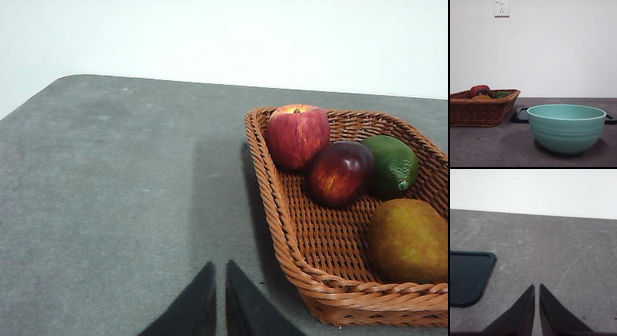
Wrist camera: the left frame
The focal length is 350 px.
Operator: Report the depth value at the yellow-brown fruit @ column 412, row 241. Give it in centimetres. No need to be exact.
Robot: 25 cm
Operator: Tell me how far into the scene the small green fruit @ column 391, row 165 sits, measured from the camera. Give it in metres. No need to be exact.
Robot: 0.34 m
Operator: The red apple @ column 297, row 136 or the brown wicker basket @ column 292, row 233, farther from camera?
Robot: the red apple
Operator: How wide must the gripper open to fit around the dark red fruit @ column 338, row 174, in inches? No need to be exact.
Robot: 2 in
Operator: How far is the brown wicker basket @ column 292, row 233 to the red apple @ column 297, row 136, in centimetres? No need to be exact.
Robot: 16 cm
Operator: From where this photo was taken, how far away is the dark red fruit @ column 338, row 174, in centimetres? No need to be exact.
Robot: 32 cm
